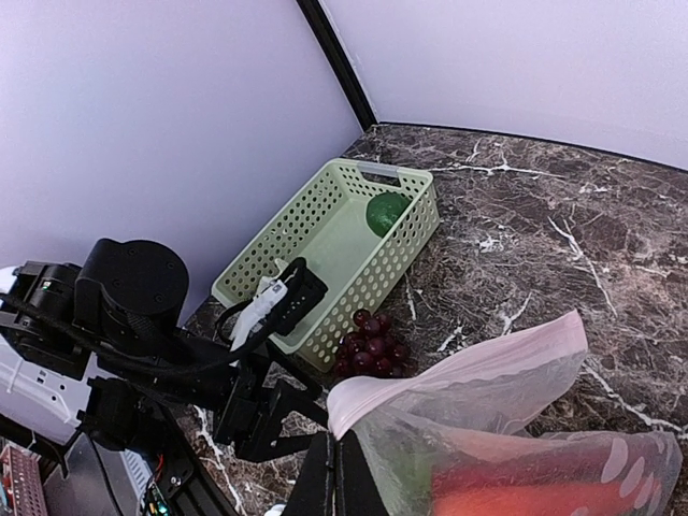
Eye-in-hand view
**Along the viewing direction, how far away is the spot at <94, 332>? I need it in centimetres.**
21.7

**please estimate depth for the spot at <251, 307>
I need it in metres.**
0.274

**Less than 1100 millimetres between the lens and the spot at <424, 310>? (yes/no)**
yes

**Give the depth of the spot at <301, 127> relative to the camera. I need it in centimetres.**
74.5

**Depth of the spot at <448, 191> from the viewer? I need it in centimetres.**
55.3

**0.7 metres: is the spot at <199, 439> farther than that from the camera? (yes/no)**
no

